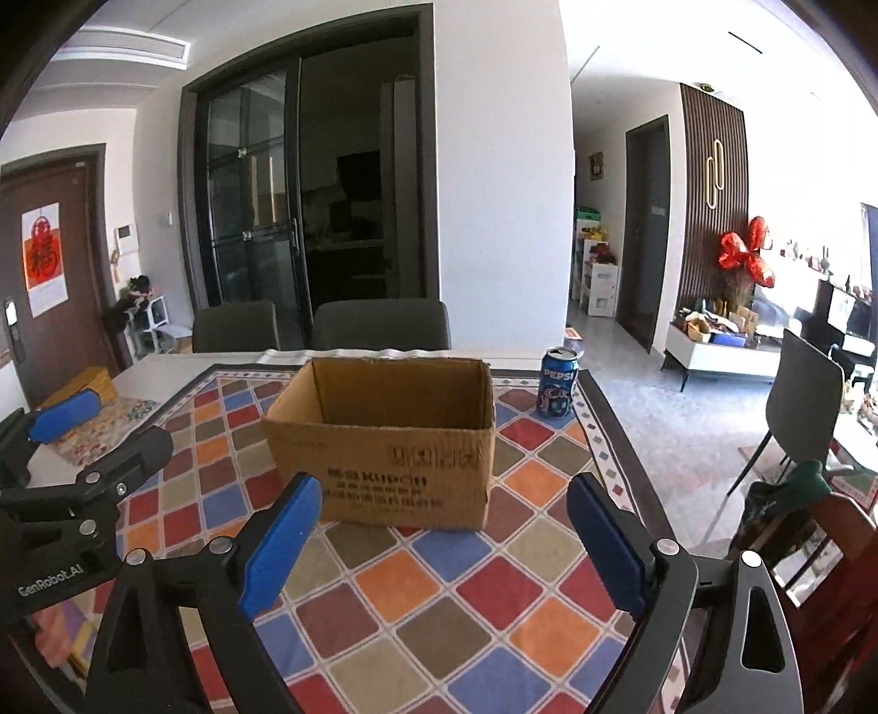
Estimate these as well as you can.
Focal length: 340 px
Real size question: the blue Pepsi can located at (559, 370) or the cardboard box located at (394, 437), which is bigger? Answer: the cardboard box
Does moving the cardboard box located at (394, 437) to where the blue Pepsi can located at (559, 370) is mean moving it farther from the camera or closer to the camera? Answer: farther
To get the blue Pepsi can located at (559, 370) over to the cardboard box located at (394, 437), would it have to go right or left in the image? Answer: left
